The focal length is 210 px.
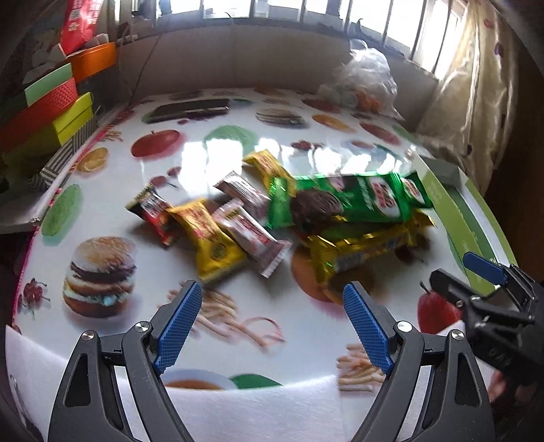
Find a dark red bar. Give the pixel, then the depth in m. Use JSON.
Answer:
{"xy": [153, 212], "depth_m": 0.169}

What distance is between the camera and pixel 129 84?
378 mm

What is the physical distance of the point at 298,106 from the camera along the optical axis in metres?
0.404

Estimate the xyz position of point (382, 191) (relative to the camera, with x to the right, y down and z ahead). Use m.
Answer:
(0.099, -0.033, 0.166)

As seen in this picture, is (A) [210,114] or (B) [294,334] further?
(A) [210,114]

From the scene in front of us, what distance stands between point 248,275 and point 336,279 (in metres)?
0.072

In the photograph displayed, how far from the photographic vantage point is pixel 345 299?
11.1cm

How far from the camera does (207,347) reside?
12.4cm

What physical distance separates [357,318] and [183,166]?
0.239 metres

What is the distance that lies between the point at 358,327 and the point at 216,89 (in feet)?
1.906

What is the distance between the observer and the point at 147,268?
15.2 centimetres

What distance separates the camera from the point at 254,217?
182 mm

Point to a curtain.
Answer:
(476, 88)

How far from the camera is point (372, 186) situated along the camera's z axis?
0.168 meters

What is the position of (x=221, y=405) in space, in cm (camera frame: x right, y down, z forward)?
(-3.1, 11.3, 9.5)

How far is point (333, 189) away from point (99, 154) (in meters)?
0.360

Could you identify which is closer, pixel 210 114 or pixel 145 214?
pixel 145 214

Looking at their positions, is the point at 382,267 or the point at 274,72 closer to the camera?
the point at 382,267

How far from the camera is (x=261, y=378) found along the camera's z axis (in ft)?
0.376
